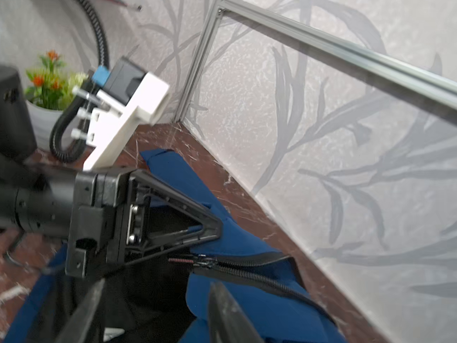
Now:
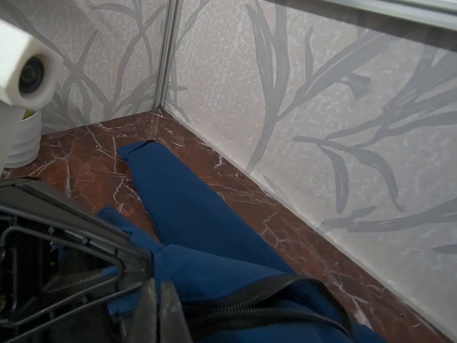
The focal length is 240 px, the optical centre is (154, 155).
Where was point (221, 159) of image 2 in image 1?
[230, 178]
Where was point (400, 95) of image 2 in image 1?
[395, 148]
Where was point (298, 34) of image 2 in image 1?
[315, 81]
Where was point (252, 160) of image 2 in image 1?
[258, 184]
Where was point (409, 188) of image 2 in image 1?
[394, 229]
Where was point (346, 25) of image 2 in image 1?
[357, 81]
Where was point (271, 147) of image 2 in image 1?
[278, 174]
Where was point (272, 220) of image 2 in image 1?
[270, 239]
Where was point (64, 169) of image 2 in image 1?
hidden
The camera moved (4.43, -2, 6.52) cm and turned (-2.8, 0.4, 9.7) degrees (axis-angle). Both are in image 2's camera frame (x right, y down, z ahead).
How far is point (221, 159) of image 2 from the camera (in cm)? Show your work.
In image 1: (230, 178)
Lens distortion: small
With the camera's turn undone = (230, 178) rotated by (2.8, -0.4, -9.7) degrees = (230, 153)
Parallax in x = 230 - 221 = 9 px, too small to triangulate
Depth ~ 65.5 cm
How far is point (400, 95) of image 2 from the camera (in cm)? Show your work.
In image 1: (395, 148)
Lens distortion: small
With the camera's turn undone = (395, 148) rotated by (2.8, -0.4, -9.7) degrees = (388, 96)
Parallax in x = 388 - 400 = -12 px
Pixels from centre = 388 - 154 = 234 px
Depth = (focal length * move right - pixels from centre * move ahead) / parallax = (240 * 4.43 - 234 * 6.52) / (-12) = (1063.2 - 1525.68) / (-12) = -462.48 / (-12) = 38.5 cm
